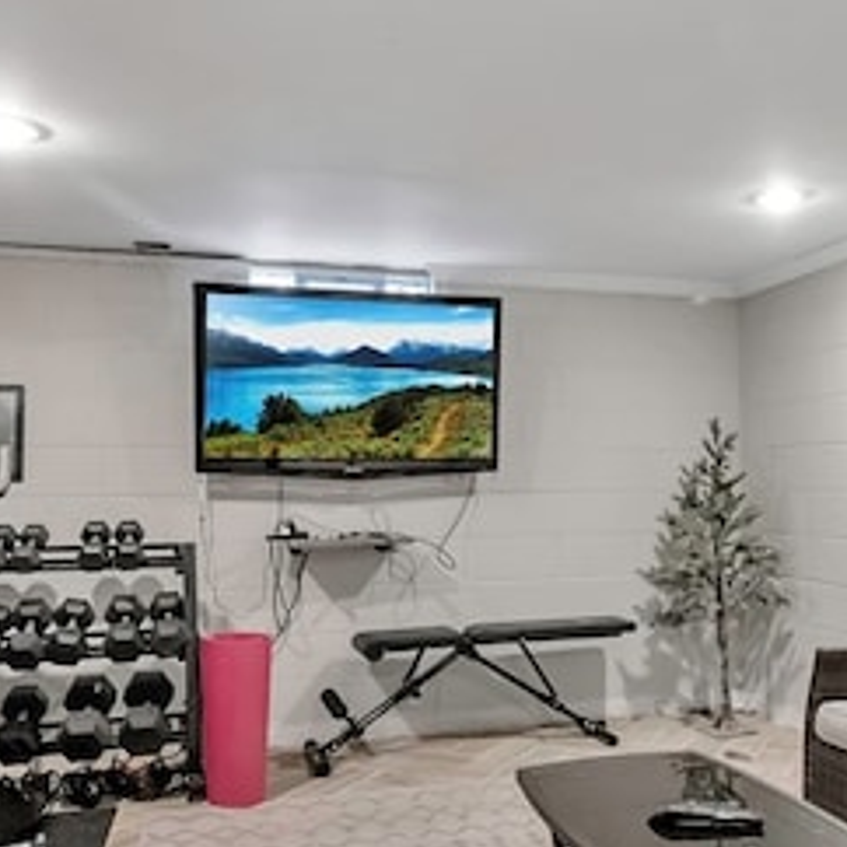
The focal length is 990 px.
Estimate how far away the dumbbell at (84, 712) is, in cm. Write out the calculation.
Opposite edges: (91, 673), (84, 761)
Real span ≈ 34.0 cm
Span in the image = sqrt((91 - 84)^2 + (761 - 673)^2) = 88 px
Depth = focal length * real span / span in the image = 990 * 34.0 / 88 = 382.5 cm
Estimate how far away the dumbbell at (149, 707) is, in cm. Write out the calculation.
Opposite edges: (151, 669), (142, 755)
Real span ≈ 35.1 cm
Span in the image = sqrt((151 - 142)^2 + (755 - 669)^2) = 86 px
Depth = focal length * real span / span in the image = 990 * 35.1 / 86 = 404.1 cm
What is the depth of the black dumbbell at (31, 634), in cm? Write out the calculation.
Opposite edges: (31, 599), (25, 669)
Real span ≈ 27.5 cm
Span in the image = sqrt((31 - 25)^2 + (669 - 599)^2) = 70 px
Depth = focal length * real span / span in the image = 990 * 27.5 / 70 = 388.9 cm
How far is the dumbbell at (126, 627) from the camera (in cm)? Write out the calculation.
Opposite edges: (123, 592), (123, 662)
Real span ≈ 28.0 cm
Span in the image = 662 - 592 = 70 px
Depth = focal length * real span / span in the image = 990 * 28.0 / 70 = 396.0 cm
